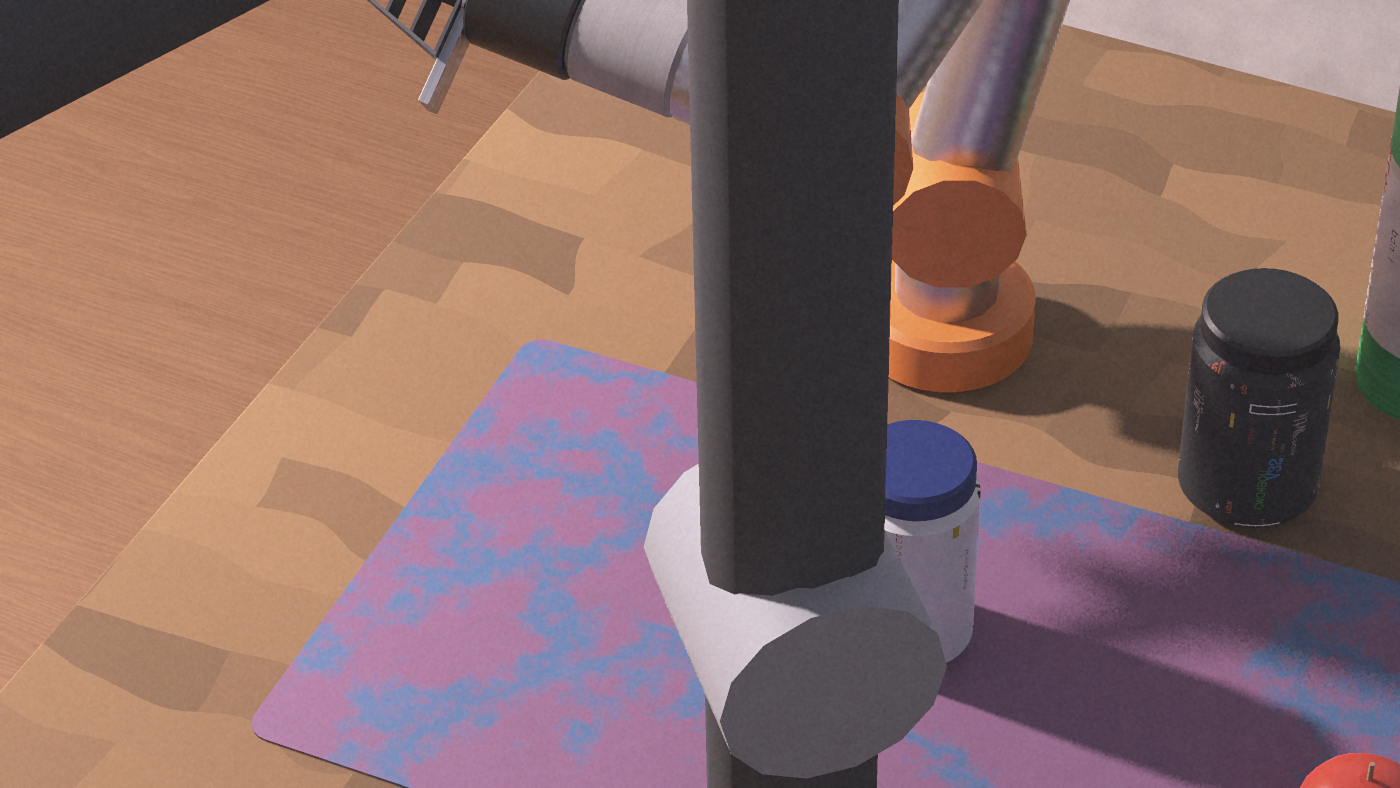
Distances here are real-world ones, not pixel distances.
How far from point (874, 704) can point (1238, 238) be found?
59.3 centimetres

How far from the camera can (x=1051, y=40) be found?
1608 millimetres

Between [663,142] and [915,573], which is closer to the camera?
[915,573]

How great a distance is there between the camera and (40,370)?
274.1 cm

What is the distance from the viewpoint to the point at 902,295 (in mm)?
1722

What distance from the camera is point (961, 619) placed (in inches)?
61.52

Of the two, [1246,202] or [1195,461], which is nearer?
[1195,461]

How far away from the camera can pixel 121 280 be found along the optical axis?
2.825 meters

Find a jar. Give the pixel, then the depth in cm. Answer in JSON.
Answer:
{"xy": [1259, 397], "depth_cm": 158.4}

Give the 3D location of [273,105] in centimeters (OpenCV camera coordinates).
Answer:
(-38.8, -26.2, 300.6)

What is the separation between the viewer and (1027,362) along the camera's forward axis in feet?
5.723

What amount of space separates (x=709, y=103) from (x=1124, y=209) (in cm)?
73.6

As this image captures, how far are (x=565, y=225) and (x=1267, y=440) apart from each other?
1.430 feet

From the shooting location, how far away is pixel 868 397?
1230 mm

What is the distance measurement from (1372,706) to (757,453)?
1.495 ft

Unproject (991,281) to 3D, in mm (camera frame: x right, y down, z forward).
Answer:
(151, -58, 1712)

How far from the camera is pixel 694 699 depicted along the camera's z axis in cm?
156.8

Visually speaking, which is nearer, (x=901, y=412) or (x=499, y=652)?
(x=499, y=652)
